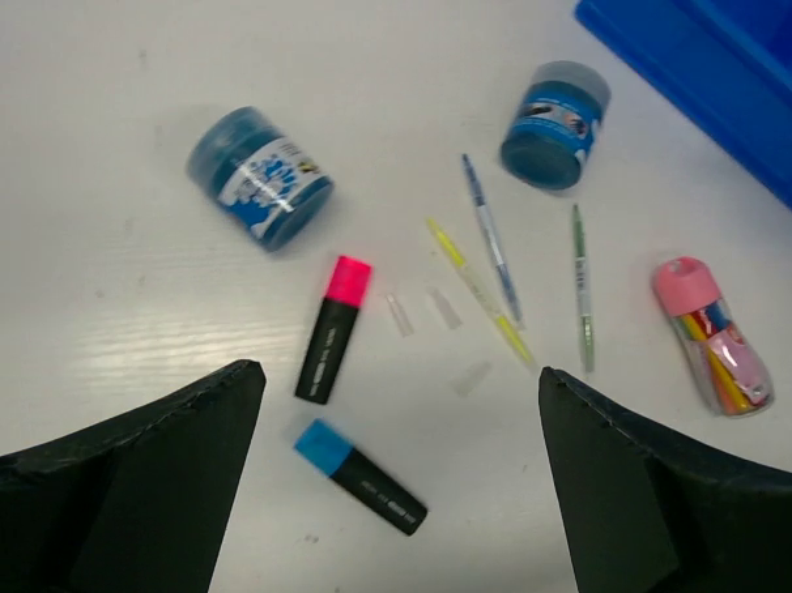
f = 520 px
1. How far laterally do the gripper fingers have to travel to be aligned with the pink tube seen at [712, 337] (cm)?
right 23.6cm
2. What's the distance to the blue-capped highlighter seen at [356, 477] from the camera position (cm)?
approx. 34.8cm
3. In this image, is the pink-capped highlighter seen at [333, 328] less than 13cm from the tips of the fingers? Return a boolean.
false
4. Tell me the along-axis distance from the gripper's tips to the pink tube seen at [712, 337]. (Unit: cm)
approx. 16.2cm
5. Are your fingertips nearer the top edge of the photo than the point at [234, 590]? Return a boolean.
true
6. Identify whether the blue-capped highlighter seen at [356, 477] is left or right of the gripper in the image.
left
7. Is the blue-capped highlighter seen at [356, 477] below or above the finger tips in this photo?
below
